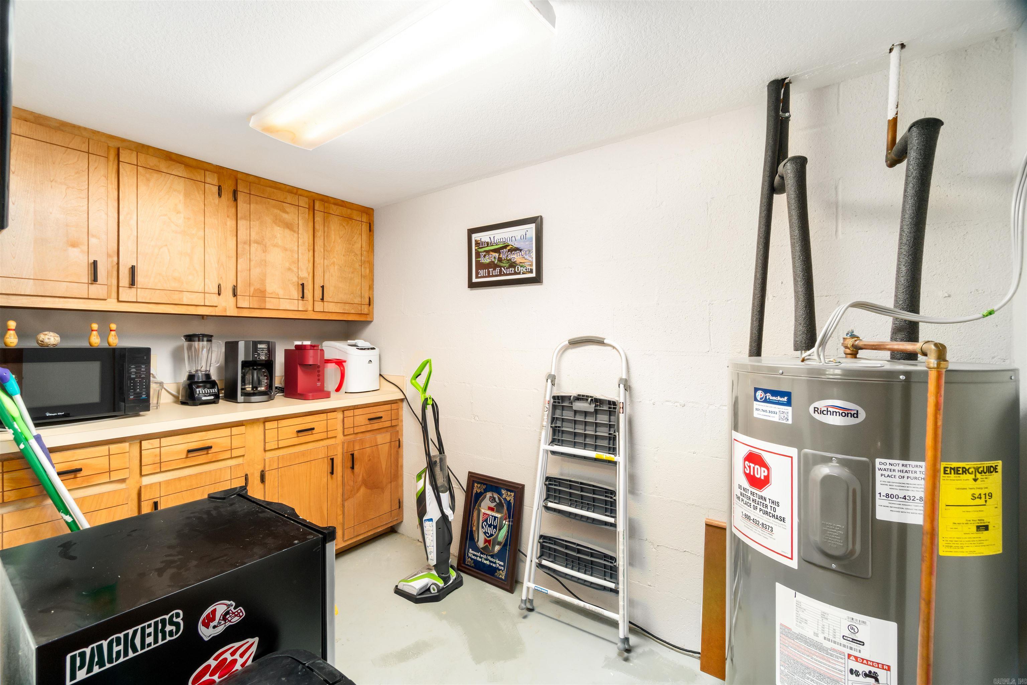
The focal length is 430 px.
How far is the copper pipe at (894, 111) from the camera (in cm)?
131.4
